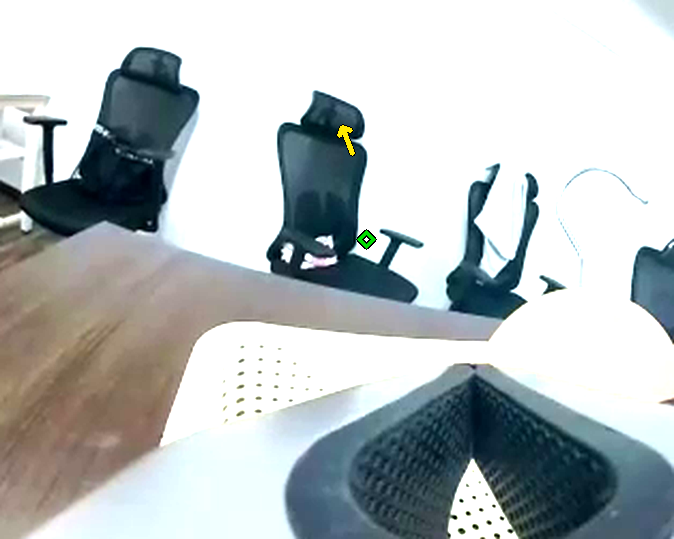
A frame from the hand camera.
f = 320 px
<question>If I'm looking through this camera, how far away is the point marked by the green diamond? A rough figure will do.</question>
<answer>The point marked by the green diamond sits 1.8 metres from the camera.</answer>
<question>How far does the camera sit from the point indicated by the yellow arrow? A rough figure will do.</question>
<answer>Along the camera's viewing axis, the point indicated by the yellow arrow is 1.5 metres out.</answer>
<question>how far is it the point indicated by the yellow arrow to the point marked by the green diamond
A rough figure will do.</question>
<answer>The distance of the point indicated by the yellow arrow from the point marked by the green diamond is about 0.6 metres.</answer>
